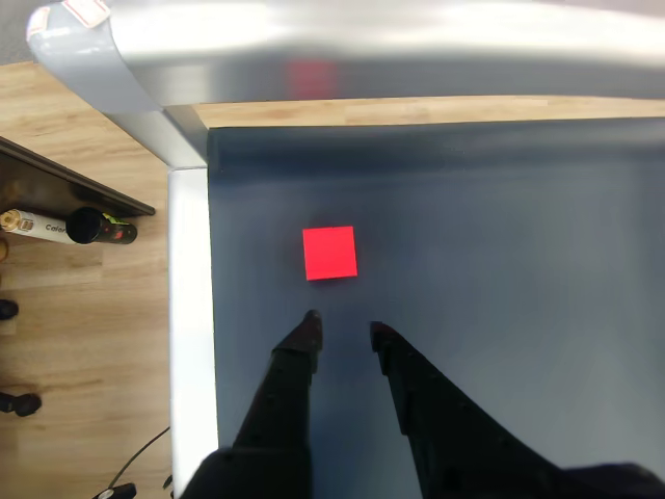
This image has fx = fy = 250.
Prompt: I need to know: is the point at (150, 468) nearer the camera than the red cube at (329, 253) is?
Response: Nope

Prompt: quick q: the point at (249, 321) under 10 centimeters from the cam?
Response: Nope

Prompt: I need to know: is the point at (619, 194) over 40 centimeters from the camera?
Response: Nope

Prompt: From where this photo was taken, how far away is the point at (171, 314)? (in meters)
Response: 0.172 meters

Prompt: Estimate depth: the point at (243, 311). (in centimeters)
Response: 17.3 centimeters

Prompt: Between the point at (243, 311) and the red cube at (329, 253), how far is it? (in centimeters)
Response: 7.4 centimeters

